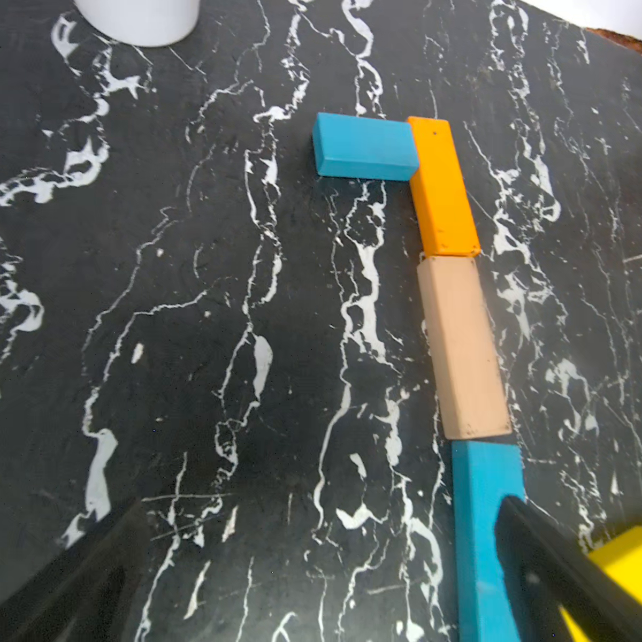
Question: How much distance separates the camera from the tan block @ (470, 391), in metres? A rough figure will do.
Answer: 0.18

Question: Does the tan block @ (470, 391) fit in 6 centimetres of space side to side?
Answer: Yes

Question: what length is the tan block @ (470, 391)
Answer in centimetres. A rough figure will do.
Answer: 9

